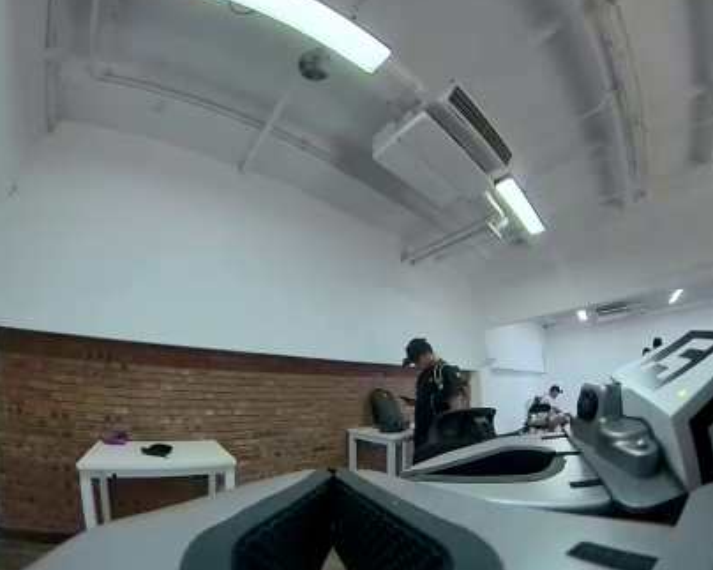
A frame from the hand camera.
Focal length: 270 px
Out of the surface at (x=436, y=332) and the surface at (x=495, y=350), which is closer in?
surface at (x=436, y=332)
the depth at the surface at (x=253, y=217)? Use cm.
226
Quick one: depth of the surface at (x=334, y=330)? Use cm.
247
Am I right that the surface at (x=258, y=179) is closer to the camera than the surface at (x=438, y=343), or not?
yes
